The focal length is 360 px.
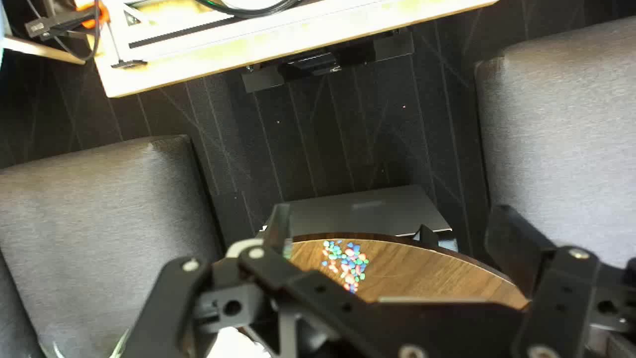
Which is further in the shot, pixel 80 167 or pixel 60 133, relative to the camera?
pixel 60 133

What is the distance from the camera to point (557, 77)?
0.983 meters

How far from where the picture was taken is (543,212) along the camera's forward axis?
1.075 meters

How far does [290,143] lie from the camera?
4.853 ft

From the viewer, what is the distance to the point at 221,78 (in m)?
1.446

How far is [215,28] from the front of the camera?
533mm

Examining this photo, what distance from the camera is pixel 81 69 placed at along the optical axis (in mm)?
1516

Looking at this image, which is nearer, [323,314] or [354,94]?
[323,314]

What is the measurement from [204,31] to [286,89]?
2.966 ft

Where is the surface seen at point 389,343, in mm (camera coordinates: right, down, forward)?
(14, 32, 71)

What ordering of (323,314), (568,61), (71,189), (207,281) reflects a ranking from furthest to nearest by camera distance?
(71,189)
(568,61)
(207,281)
(323,314)

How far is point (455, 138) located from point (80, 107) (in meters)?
1.560

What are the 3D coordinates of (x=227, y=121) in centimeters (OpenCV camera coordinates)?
(-37.8, -24.2, 148.9)

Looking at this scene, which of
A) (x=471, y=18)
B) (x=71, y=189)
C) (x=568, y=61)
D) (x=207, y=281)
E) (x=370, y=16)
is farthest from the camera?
(x=471, y=18)

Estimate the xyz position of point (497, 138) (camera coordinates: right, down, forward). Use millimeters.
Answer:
(539, -129, 1108)

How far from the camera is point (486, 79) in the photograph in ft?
3.545

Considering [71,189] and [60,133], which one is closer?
[71,189]

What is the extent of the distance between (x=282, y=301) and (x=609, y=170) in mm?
1231

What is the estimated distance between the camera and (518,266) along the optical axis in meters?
0.135

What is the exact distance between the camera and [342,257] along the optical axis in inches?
17.85

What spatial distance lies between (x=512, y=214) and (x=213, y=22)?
0.513m

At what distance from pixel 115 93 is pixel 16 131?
144.2 cm

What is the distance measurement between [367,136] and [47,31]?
3.538 ft
